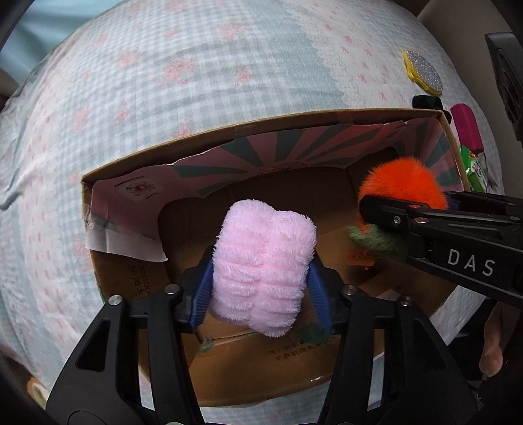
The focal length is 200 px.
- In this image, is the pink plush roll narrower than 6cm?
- yes
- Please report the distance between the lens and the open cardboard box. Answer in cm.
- about 10.7cm
